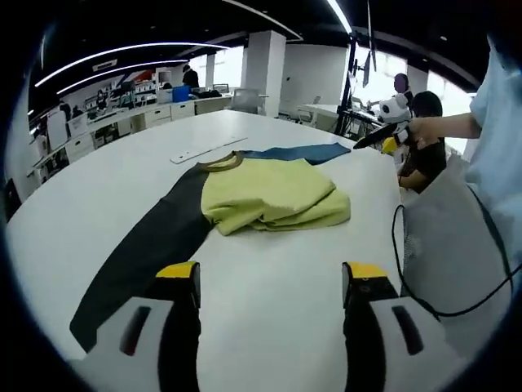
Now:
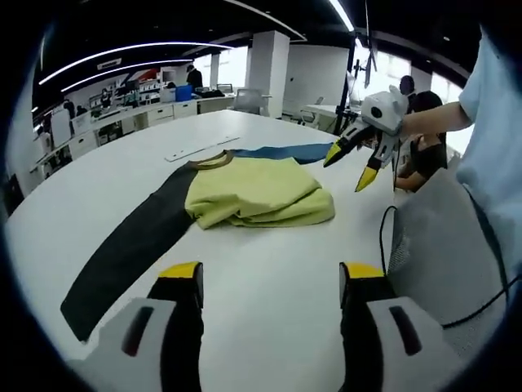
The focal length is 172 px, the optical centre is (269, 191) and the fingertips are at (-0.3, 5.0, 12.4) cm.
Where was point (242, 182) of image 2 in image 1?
[257, 185]
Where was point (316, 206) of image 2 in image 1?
[335, 207]
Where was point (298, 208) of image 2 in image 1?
[319, 210]
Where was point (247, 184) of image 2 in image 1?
[262, 186]
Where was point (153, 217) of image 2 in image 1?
[166, 223]
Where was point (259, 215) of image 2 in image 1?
[282, 218]
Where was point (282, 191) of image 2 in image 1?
[301, 193]
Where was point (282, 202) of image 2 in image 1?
[304, 204]
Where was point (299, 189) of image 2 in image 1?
[318, 191]
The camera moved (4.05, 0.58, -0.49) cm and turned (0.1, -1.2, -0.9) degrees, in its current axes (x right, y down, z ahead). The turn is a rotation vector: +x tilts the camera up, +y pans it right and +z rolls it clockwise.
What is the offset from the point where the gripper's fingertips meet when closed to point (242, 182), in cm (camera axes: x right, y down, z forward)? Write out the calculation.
Same point in image 1: (257, 185)
Lens distortion: small
Without the rotation = (257, 185) rotated by (-0.1, 1.2, 0.9) degrees = (261, 185)
Parallax in x = 261 - 242 = 19 px
Pixels from centre = 261 - 269 = -8 px
Depth = (focal length * move right - pixels from centre * move ahead) / parallax = (172 * 4.05 - (-8) * (-0.49)) / 19 = (696.6 - 3.92) / 19 = 692.68 / 19 = 36.5 cm
Right of the camera ~ -5.6 cm
Down from the camera ~ -2.0 cm
From the fingertips = (right, down, depth) - fingertips = (-5.6, -2.0, 36.5) - (-0.3, 5.0, 12.4) = (-5.3, -7.0, 24.1) cm
If I closed now, would that point be between the fingertips? no
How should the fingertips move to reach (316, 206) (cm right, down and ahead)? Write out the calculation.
Same point in image 1: (335, 207)
Lens distortion: too large to triangulate
Depth ~ 28.5 cm
Right of the camera ~ 8.1 cm
Down from the camera ~ 2.4 cm
From the fingertips = (right, down, depth) - fingertips = (8.1, 2.4, 28.5) - (-0.3, 5.0, 12.4) = (8.4, -2.6, 16.1) cm
If I closed now, would that point be between the fingertips? no
